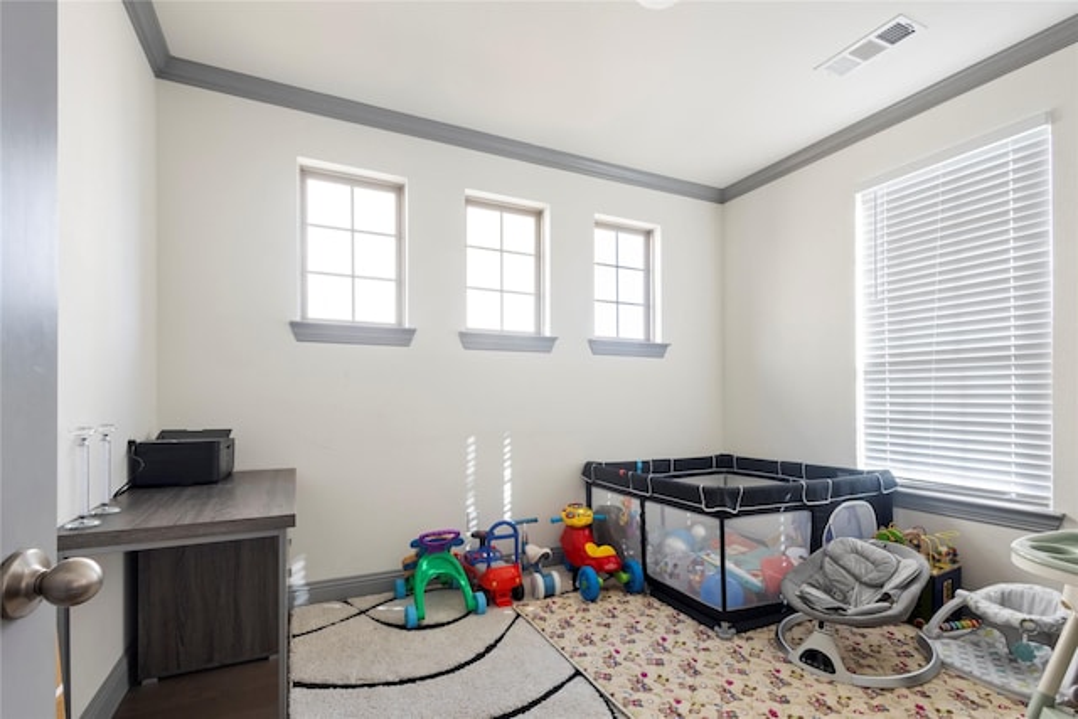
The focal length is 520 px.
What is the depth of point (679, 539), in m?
2.70
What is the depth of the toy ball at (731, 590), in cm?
246.1
